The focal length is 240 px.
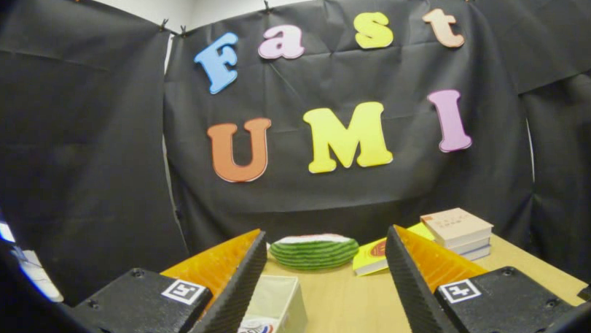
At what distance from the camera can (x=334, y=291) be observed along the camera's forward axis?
57.9cm

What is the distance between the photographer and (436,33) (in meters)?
0.778

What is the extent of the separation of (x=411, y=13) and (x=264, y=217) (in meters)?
1.320

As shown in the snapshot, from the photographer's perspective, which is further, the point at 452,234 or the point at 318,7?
the point at 318,7

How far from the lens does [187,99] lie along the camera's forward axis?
3.457ft

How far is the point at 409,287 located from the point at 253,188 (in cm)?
95.1

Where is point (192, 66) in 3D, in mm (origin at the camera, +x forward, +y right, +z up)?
(1072, -584, 591)

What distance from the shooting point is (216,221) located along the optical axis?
1.049 m

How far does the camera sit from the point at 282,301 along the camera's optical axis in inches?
15.78

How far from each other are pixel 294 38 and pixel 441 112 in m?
0.774

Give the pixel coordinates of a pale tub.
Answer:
(272, 329)

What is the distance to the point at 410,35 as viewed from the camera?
0.820 m

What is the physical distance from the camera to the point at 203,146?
3.455 ft

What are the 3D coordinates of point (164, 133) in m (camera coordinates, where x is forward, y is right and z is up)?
(1.060, -0.681, 0.168)

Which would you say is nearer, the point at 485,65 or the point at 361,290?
the point at 361,290

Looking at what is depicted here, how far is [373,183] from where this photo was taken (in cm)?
90.6

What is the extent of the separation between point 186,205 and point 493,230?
1519 mm
